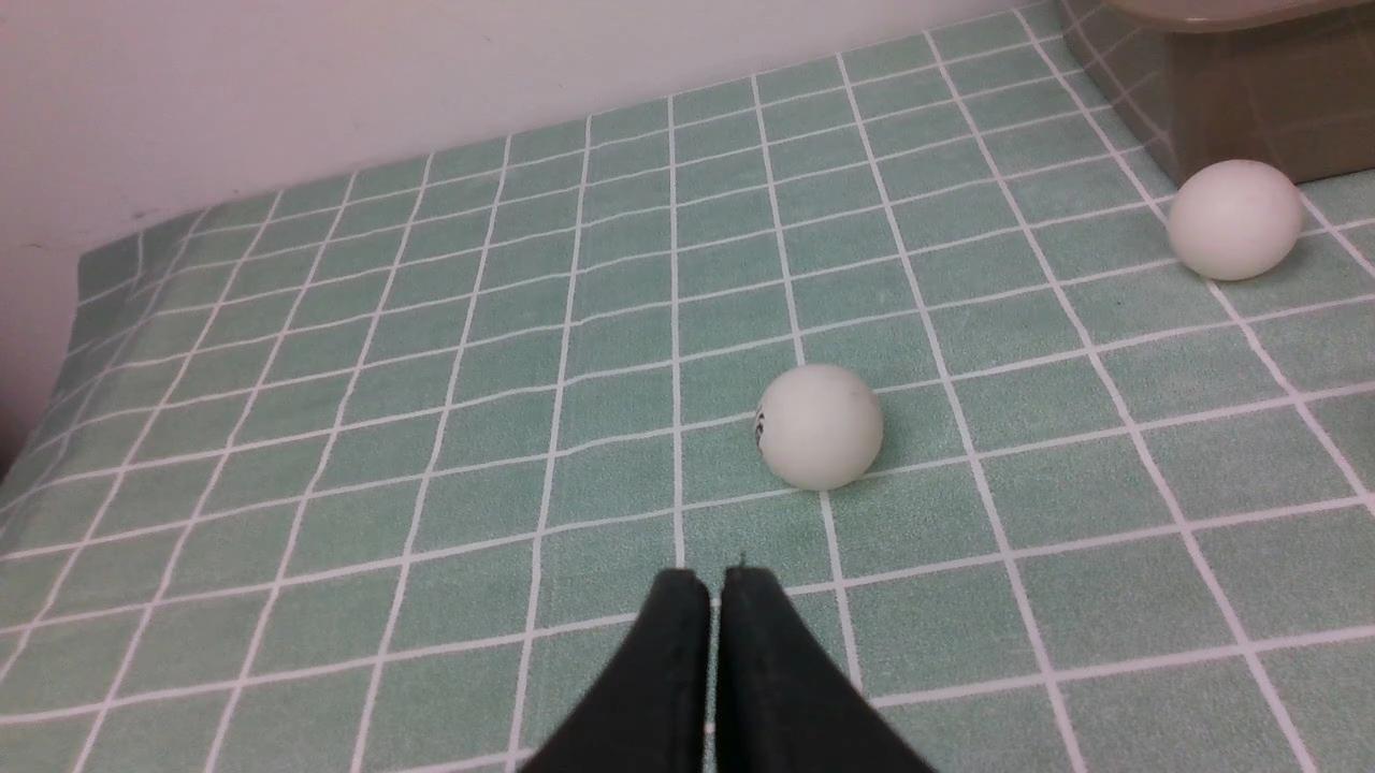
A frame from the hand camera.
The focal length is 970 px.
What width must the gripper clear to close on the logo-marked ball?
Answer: approximately 4.0 cm
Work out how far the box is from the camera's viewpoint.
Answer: approximately 32.9 cm
